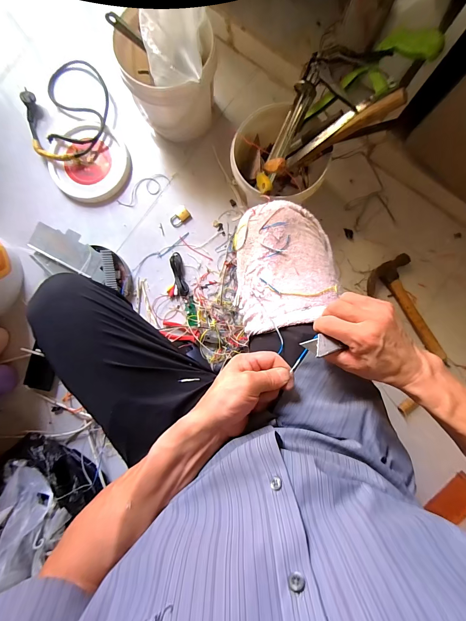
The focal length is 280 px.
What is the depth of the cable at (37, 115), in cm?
80.9
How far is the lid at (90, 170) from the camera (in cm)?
79.9
